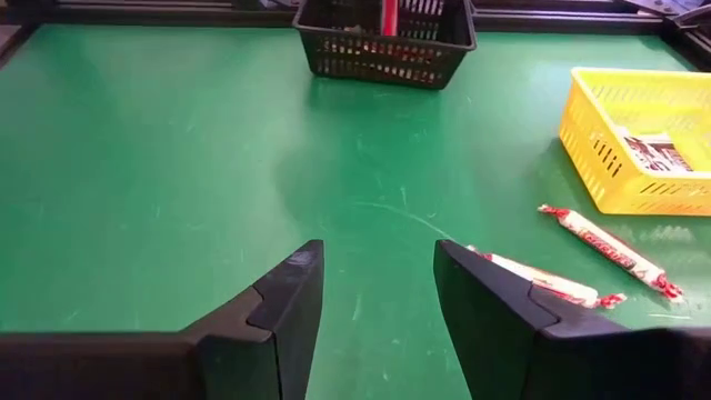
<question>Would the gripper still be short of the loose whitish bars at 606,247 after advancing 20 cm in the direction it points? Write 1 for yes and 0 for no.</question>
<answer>0</answer>
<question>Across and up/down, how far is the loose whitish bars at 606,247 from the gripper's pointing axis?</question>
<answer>To line the gripper up with the loose whitish bars at 606,247 in its own frame, it should move 0.15 m to the right and 0.06 m down.</answer>
